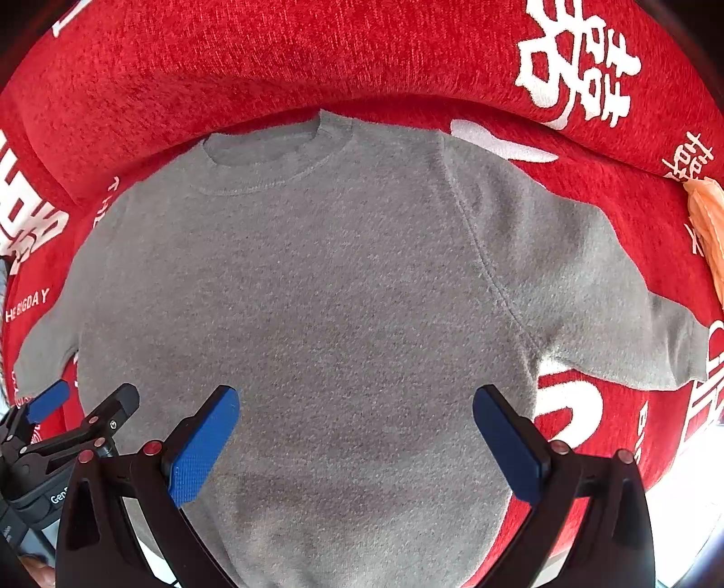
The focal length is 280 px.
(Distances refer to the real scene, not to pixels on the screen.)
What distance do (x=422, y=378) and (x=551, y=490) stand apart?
0.121 m

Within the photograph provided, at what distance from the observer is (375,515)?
14.8 cm

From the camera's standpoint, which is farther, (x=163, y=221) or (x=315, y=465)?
(x=163, y=221)

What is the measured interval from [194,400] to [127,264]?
0.154 metres

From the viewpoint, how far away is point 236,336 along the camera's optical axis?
0.181m

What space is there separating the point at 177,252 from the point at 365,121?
209 mm

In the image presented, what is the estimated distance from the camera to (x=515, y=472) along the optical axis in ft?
0.219

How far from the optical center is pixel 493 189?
191 mm

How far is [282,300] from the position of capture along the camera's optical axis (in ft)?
0.606

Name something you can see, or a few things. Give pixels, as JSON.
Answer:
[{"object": "orange cloth", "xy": [706, 225]}]

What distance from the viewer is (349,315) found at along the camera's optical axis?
0.589ft

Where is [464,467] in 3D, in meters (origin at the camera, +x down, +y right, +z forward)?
(0.105, 0.071, 0.151)

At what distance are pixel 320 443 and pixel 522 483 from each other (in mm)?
129

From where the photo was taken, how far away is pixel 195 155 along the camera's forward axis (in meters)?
0.221

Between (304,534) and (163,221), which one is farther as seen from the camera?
(163,221)

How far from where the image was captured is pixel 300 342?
177mm

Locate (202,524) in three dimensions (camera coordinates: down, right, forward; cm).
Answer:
(17.5, -12.3, 14.7)
